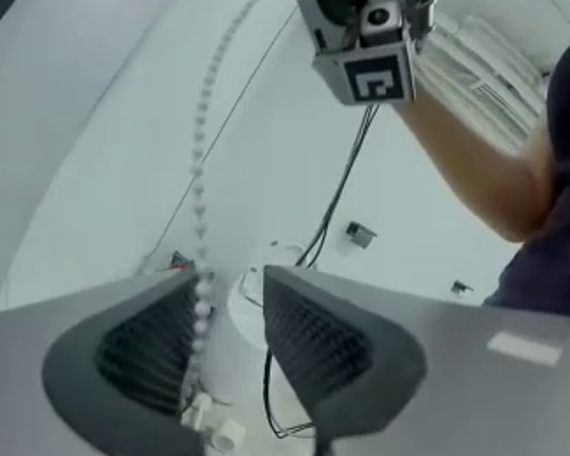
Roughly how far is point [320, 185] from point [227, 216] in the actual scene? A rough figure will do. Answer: 2 ft
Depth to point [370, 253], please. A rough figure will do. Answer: 7 ft
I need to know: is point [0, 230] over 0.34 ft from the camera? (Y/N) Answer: Y
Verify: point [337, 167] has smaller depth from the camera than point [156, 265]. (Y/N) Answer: N
